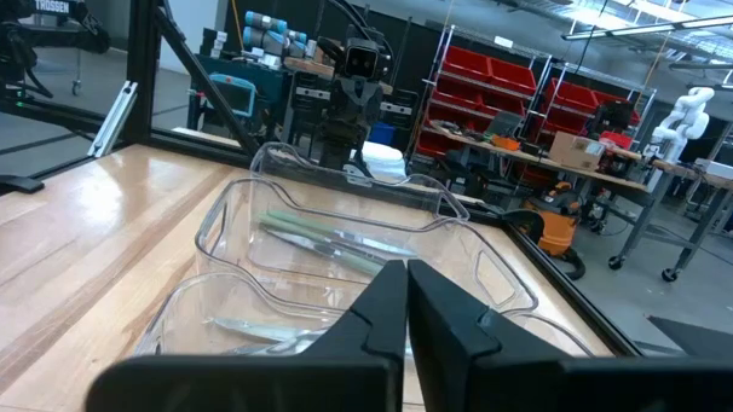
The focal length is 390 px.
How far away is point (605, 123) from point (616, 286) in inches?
59.87

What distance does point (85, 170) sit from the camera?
0.54 m

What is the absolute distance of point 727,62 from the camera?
430.0 centimetres

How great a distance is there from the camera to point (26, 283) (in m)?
0.32

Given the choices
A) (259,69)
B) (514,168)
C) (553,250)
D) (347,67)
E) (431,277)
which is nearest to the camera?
(431,277)

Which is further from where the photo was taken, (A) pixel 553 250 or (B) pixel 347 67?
(A) pixel 553 250

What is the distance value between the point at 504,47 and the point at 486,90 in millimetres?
662

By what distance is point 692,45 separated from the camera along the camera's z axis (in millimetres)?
4308

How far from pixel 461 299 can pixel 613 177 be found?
353.0cm

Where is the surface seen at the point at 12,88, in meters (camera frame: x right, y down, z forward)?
(-0.609, -0.202, 0.670)

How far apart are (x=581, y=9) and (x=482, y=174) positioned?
106.68 inches

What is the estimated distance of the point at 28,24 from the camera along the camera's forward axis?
26.26 inches

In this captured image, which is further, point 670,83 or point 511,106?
point 670,83

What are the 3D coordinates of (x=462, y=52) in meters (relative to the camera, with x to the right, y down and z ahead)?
(0.910, -1.454, 3.703)

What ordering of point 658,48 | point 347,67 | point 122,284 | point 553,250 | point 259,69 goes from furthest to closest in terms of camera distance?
point 658,48 → point 553,250 → point 259,69 → point 347,67 → point 122,284

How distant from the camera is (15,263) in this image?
0.34m

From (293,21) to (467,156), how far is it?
1.78 metres

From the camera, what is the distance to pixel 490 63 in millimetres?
3658

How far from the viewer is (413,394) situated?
325 millimetres

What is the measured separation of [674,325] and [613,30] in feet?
10.98

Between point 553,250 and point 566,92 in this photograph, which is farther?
point 566,92

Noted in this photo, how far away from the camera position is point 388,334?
0.07m

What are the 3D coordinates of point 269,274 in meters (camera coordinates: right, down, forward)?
(-0.105, 0.075, 0.425)
